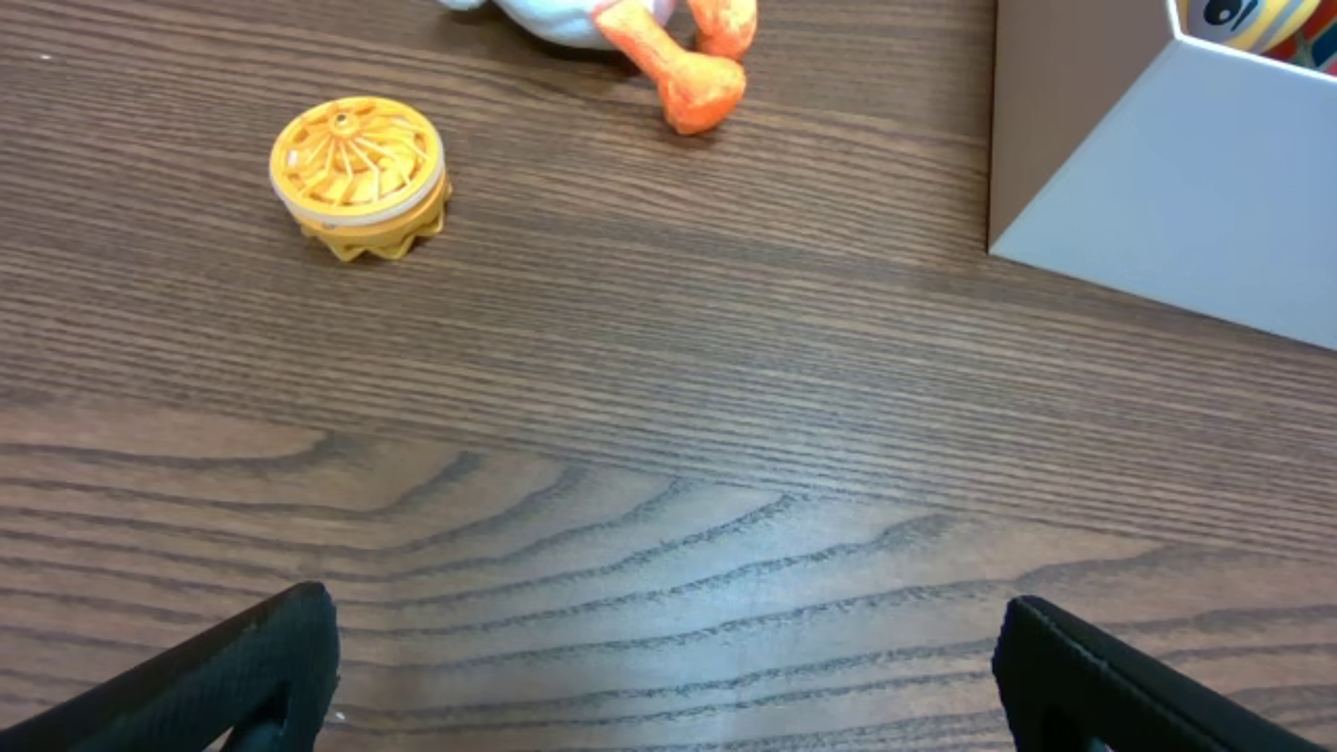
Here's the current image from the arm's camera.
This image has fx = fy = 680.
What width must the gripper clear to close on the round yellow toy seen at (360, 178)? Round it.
0.05 metres.
